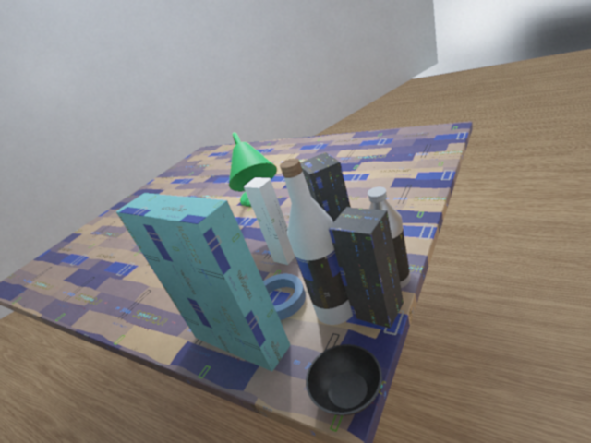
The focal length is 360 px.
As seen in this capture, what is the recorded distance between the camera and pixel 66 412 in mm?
1624

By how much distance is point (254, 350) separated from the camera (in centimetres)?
57.8

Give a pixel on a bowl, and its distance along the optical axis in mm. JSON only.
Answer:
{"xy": [343, 379], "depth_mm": 538}

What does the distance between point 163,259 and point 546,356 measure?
1323 millimetres

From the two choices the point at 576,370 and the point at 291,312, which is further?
the point at 576,370

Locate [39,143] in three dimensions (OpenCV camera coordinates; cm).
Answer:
(-169.8, -51.7, 238.0)

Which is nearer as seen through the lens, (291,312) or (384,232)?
(384,232)

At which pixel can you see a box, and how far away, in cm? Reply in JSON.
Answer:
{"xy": [270, 219], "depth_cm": 75.7}

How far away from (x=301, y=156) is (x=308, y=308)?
2.606 feet

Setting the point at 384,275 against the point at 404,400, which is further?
the point at 404,400

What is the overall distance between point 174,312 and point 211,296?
29.8cm

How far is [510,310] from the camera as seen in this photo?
1.42 metres

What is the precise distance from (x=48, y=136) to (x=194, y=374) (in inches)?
96.50

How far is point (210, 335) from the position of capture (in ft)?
2.14

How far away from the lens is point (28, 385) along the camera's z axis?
1.84 metres

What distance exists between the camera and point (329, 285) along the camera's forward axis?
1.933 feet

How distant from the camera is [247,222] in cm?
104.4

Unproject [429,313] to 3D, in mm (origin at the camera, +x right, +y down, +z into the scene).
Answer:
(568, 388, 1518)

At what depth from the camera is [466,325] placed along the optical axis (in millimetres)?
1421
